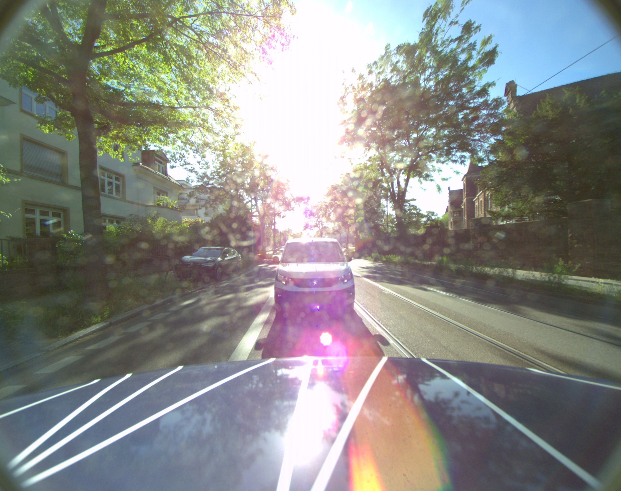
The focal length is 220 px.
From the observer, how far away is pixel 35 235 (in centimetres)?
1102

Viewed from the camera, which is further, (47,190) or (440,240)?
(440,240)

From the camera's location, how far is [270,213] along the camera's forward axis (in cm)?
4058

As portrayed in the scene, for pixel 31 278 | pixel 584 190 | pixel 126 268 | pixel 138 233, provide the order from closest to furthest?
pixel 31 278 → pixel 126 268 → pixel 138 233 → pixel 584 190

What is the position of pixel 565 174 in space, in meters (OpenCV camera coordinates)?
(12.97, -3.75, 11.15)

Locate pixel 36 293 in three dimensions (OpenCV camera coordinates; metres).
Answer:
(-8.52, 1.40, 6.75)

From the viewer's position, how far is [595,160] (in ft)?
32.0

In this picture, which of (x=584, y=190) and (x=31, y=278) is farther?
(x=584, y=190)

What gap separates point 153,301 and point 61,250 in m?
4.55

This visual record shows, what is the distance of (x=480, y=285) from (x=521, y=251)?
167 inches

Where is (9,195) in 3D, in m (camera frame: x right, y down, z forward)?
(-13.81, -2.38, 9.98)

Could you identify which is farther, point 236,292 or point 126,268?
point 126,268

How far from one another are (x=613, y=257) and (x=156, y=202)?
88.3 feet

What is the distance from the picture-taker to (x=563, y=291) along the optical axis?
632 cm

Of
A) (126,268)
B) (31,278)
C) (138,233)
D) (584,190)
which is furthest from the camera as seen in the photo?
(584,190)

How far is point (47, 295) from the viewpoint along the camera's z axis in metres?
7.03

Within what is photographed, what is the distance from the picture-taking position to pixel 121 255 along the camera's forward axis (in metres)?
9.94

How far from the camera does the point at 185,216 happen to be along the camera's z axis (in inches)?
1478

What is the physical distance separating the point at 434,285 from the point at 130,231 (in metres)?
14.1

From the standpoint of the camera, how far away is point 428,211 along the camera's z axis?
75.1 meters

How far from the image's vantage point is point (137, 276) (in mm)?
10897

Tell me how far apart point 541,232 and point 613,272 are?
2648 mm

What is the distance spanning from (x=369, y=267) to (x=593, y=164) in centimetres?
1200
